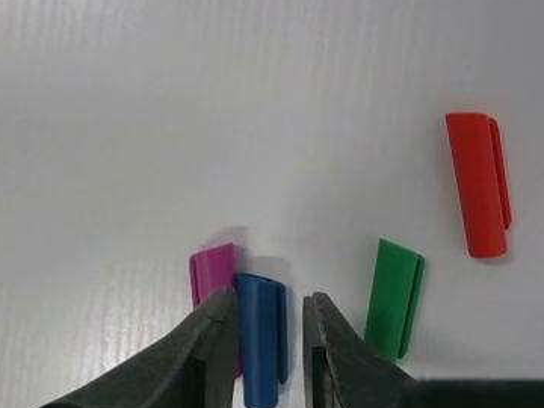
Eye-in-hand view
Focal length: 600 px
If a person looks straight into the lens, is the blue cap at x=262, y=342 on their left side relative to the red cap at x=478, y=182? Format: JSON
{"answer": "no"}
After rotating the image 360 degrees, is the blue cap at x=262, y=342 on the left or right of the red cap at x=478, y=182? Format: JSON
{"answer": "left"}
